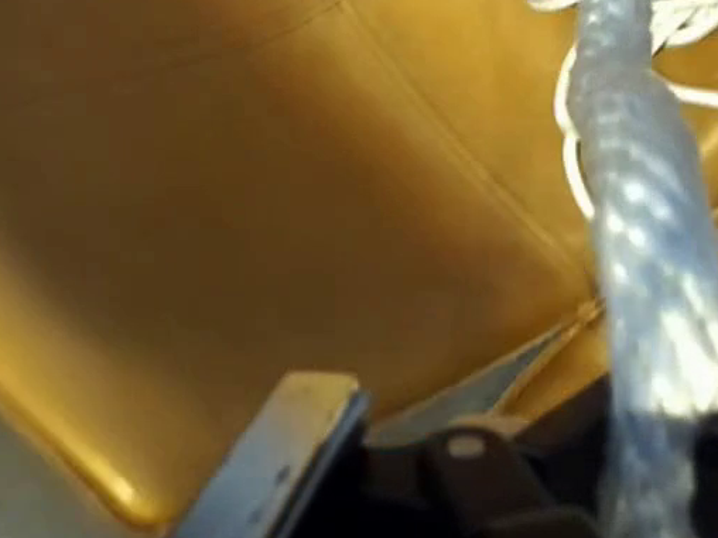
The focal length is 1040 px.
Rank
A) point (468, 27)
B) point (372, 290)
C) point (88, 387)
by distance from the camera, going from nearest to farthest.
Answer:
point (88, 387)
point (372, 290)
point (468, 27)

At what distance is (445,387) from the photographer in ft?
1.404

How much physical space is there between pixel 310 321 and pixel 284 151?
97mm

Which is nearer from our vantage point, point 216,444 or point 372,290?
point 216,444

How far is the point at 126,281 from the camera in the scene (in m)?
0.388

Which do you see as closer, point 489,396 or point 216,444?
point 216,444

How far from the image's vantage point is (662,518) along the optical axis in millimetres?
130

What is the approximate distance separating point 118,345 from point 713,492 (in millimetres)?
268

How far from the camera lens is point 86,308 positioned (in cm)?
37.4

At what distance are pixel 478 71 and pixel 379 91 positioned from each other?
5.1 cm

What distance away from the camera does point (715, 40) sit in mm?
459

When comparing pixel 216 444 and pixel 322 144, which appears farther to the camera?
pixel 322 144

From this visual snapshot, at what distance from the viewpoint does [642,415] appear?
135 millimetres

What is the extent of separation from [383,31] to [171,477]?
28.2 centimetres

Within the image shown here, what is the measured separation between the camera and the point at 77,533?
1.599 ft

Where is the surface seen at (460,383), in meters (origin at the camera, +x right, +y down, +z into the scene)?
(0.043, 0.049, 0.436)

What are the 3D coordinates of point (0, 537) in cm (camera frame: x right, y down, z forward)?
(-15.2, 11.5, 46.2)

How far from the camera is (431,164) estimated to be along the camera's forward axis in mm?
518

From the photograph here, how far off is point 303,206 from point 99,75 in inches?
3.90

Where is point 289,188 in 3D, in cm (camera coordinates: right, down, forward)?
(-3.0, -3.5, 46.1)

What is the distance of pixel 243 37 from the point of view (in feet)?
1.660

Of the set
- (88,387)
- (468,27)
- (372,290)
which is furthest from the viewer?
(468,27)

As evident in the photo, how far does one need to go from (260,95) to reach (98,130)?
8.8 centimetres
